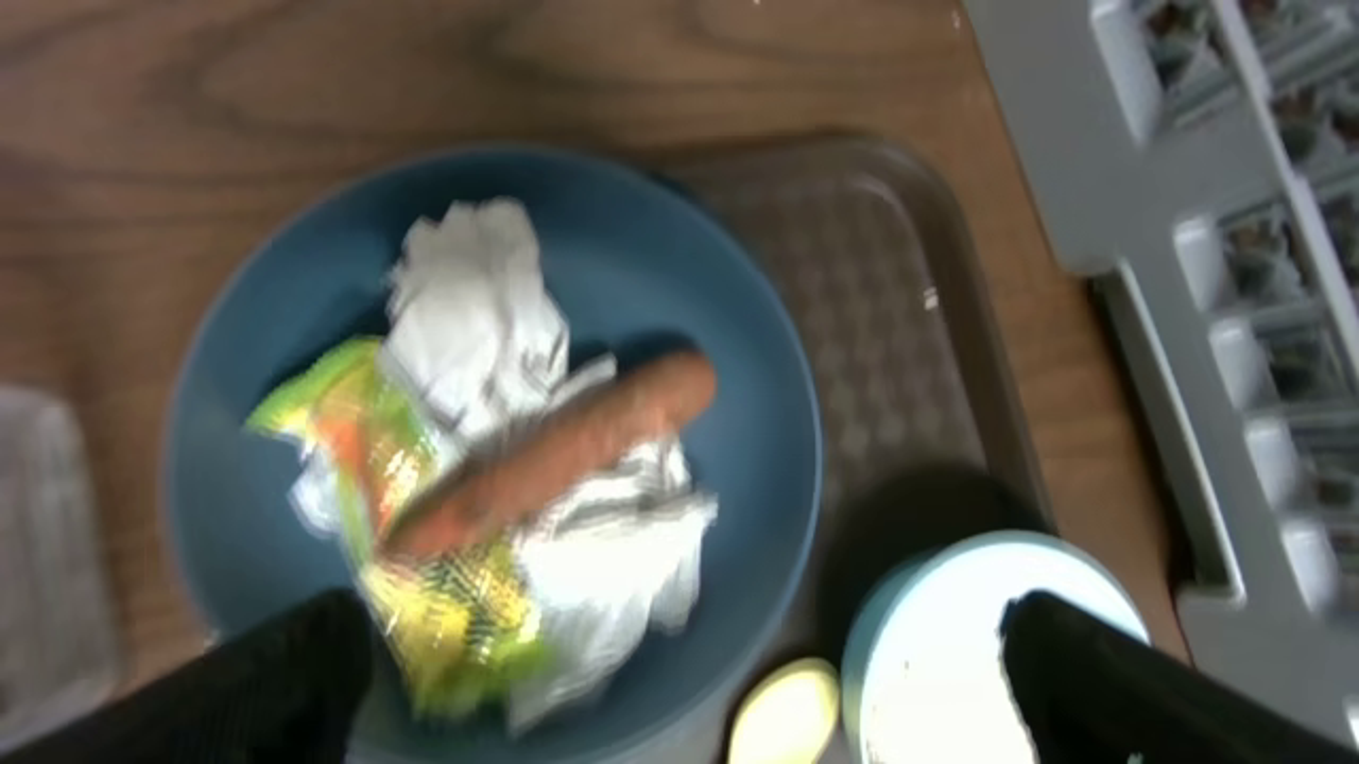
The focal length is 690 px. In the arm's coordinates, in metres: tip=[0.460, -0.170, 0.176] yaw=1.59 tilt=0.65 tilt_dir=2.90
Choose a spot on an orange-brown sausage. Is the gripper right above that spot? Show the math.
Orange-brown sausage: pixel (555, 450)
Going straight down, the gripper lands at: (599, 549)
Gap right in the picture ~ -0.016 m
Gap up in the picture ~ 0.032 m
Picture right, in the arm's axes = (cos(yaw), sin(yaw)) = (cos(1.59), sin(1.59)) = (-0.019, 1.000)
Picture up, in the arm's axes = (-sin(yaw), cos(yaw)) = (-1.000, -0.019)
Move = gap right * picture right + gap up * picture up = -0.016 * (-0.019, 1.000) + 0.032 * (-1.000, -0.019) = (-0.032, -0.017) m
New position = tip + move = (0.460, -0.170) + (-0.032, -0.017) = (0.428, -0.187) m
Distance to move = sqrt((-0.032)**2 + (-0.017)**2) = 0.036 m
Lined up (within 0.02 m)? 0.036 >= 0.02, so no
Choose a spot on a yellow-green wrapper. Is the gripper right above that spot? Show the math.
Yellow-green wrapper: pixel (425, 616)
Going straight down, the gripper lands at: (599, 549)
Gap right in the picture ~ -0.055 m
Gap up in the picture ~ -0.022 m
Picture right, in the arm's axes = (cos(yaw), sin(yaw)) = (cos(1.59), sin(1.59)) = (-0.019, 1.000)
Picture up, in the arm's axes = (-sin(yaw), cos(yaw)) = (-1.000, -0.019)
Move = gap right * picture right + gap up * picture up = -0.055 * (-0.019, 1.000) + (-0.022) * (-1.000, -0.019) = (0.023, -0.055) m
New position = tip + move = (0.460, -0.170) + (0.023, -0.055) = (0.483, -0.225) m
Distance to move = sqrt(0.023**2 + (-0.055)**2) = 0.060 m
Lined up (within 0.02 m)? 0.060 >= 0.02, so no
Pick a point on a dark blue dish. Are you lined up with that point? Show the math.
Dark blue dish: pixel (733, 319)
Going straight down, the gripper lands at: (599, 549)
Gap right in the picture ~ 0.045 m
Gap up in the picture ~ 0.080 m
Picture right, in the arm's axes = (cos(yaw), sin(yaw)) = (cos(1.59), sin(1.59)) = (-0.019, 1.000)
Picture up, in the arm's axes = (-sin(yaw), cos(yaw)) = (-1.000, -0.019)
Move = gap right * picture right + gap up * picture up = 0.045 * (-0.019, 1.000) + 0.080 * (-1.000, -0.019) = (-0.081, 0.043) m
New position = tip + move = (0.460, -0.170) + (-0.081, 0.043) = (0.379, -0.127) m
Distance to move = sqrt((-0.081)**2 + 0.043**2) = 0.092 m
Lined up (within 0.02 m)? 0.092 >= 0.02, so no
